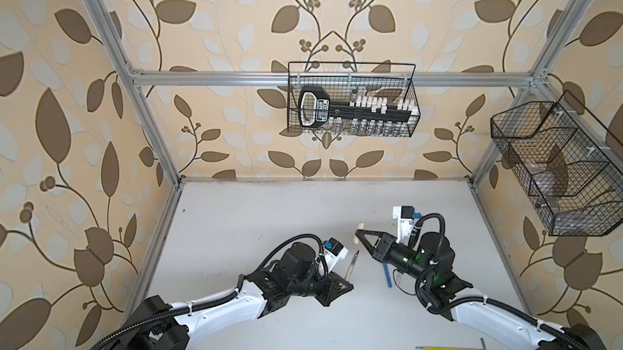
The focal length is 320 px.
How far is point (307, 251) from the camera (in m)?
0.662
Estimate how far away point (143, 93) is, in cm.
99.1
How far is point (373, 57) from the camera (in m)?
0.899
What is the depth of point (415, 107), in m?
0.834
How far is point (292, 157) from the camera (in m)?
1.187
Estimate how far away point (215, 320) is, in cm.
50.3
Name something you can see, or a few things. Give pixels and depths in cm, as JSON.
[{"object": "black socket set rail", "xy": [365, 114], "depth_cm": 83.5}]
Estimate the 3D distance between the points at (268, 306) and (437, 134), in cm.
85.3
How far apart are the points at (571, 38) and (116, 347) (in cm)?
122.2
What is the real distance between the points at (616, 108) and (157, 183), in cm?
132.6
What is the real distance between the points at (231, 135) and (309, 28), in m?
0.440
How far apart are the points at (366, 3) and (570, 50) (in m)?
0.561
